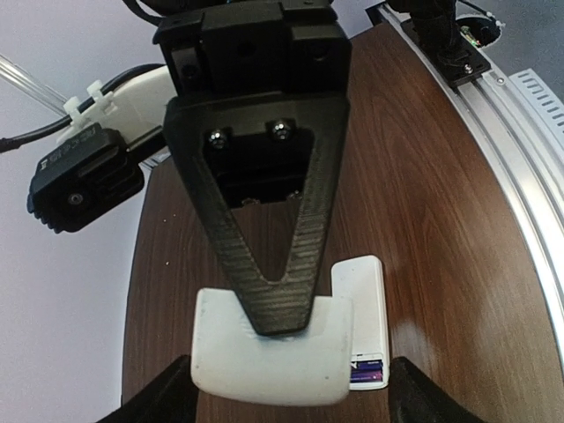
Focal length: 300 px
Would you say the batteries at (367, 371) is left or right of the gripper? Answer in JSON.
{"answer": "right"}
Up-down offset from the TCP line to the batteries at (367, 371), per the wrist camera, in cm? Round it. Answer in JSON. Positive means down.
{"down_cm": 15}
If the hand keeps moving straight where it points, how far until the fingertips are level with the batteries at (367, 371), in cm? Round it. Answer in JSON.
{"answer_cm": 11}
